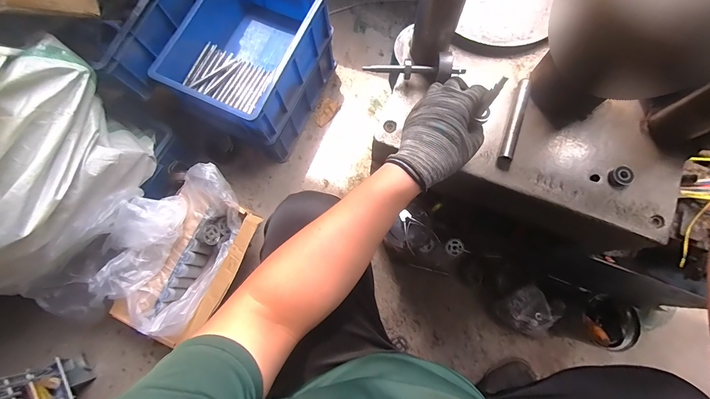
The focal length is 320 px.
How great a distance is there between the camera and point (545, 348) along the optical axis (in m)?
0.84

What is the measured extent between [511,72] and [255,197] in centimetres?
72.9

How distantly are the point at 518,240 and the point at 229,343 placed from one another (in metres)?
0.76

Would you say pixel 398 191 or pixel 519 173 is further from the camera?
pixel 519 173

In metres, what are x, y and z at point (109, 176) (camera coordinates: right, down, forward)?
(-0.547, -0.051, 0.720)

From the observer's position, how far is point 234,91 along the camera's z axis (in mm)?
856

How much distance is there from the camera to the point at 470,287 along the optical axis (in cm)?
84.8

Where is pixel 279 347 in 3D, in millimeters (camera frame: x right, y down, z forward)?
(-85, 168, 367)

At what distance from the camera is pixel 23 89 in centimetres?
56.1

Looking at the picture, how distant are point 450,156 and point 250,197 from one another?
0.72m

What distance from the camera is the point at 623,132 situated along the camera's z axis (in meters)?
0.51

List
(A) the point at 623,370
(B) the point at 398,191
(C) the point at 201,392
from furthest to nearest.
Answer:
(A) the point at 623,370 → (B) the point at 398,191 → (C) the point at 201,392

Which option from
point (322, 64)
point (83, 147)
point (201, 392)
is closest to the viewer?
point (201, 392)

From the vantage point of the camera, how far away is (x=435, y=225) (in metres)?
0.91

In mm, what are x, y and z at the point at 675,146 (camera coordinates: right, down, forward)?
(479, -80, 483)

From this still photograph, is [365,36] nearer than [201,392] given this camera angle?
No

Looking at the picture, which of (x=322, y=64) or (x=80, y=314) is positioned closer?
(x=80, y=314)

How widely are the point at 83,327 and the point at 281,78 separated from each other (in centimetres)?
84.4

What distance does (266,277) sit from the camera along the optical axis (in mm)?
367

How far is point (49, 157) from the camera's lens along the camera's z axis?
0.60m

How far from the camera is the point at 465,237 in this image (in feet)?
2.91

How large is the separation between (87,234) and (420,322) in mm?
814

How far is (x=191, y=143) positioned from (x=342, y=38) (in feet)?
1.91
